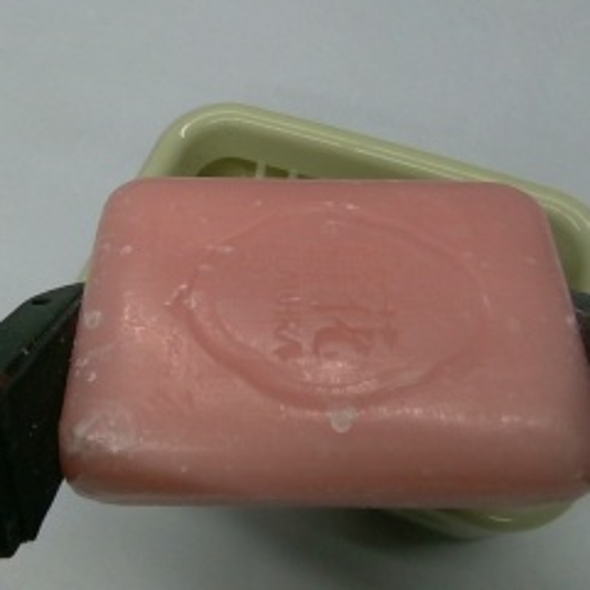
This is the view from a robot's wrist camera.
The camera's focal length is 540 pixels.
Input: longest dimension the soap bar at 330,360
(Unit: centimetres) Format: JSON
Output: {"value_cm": 7.0}
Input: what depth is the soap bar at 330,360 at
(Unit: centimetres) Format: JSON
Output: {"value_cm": 7.1}
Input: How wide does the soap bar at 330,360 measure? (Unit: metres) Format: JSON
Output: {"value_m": 0.048}
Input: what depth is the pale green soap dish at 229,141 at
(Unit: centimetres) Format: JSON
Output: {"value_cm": 15.2}
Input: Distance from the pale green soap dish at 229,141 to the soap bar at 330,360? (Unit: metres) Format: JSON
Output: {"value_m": 0.099}
